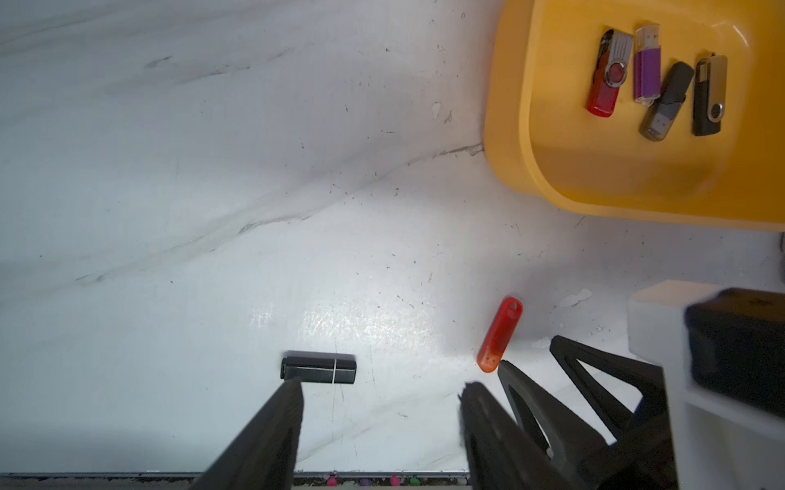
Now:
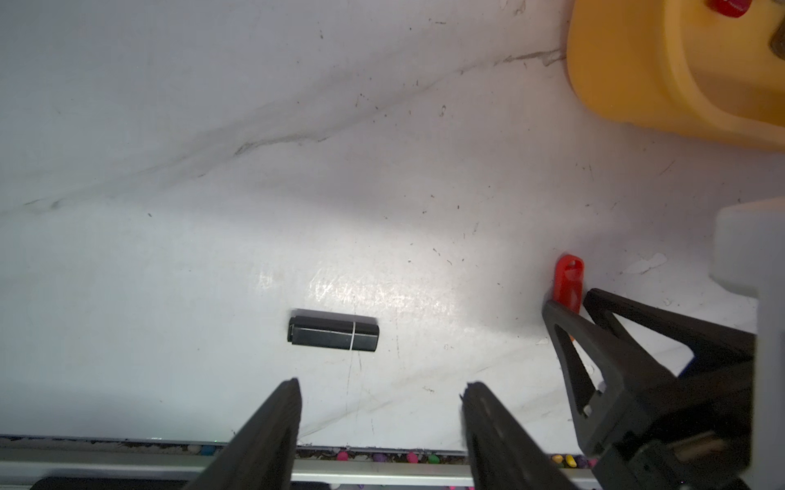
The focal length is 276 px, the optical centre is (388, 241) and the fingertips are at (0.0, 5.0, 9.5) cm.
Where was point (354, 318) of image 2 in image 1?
[335, 356]
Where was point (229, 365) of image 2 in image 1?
[230, 401]
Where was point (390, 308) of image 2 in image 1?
[365, 345]
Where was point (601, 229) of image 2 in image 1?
[534, 272]
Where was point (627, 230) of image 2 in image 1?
[555, 271]
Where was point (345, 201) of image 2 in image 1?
[324, 263]
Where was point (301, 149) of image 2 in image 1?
[289, 226]
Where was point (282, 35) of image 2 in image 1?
[274, 148]
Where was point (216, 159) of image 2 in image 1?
[224, 237]
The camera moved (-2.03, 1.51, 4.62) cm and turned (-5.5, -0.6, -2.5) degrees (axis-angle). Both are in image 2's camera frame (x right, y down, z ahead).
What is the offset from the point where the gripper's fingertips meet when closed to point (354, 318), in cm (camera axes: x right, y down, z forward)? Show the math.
Same point in image 1: (335, 356)
Lens distortion: small
Corrected for the turn = (335, 356) rotated by (5.5, 0.6, 2.5) degrees = (336, 324)
Parallax in x = 336 - 354 = -18 px
Pixels from centre = 336 - 388 = -52 px
Depth = (focal length * move right - pixels from centre * move ahead) / parallax = (276 * (-2.03) - (-52) * 4.62) / (-18) = (-560.28 - (-240.24)) / (-18) = -320.04 / (-18) = 17.8 cm
Right of the camera ≈ -2.2 cm
Down from the camera ≈ 4.7 cm
Offset = (right, down, depth) - fingertips = (-2.2, 4.7, 17.8) - (0.0, 5.0, 9.5) = (-2.2, -0.3, 8.3) cm
Is that point where the fingertips would close? no
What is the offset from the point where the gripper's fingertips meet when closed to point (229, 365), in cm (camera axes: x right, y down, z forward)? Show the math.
Same point in image 1: (230, 401)
Lens distortion: small
Corrected for the turn = (230, 401) rotated by (5.5, 0.6, 2.5) degrees = (235, 360)
Parallax in x = 235 - 229 = 6 px, too small to triangulate
Depth by eye ≈ 17.8 cm
Right of the camera ≈ -10.3 cm
Down from the camera ≈ 7.5 cm
Offset = (right, down, depth) - fingertips = (-10.3, 7.5, 17.8) - (0.0, 5.0, 9.5) = (-10.3, 2.5, 8.3) cm
Is that point where the fingertips would close? no
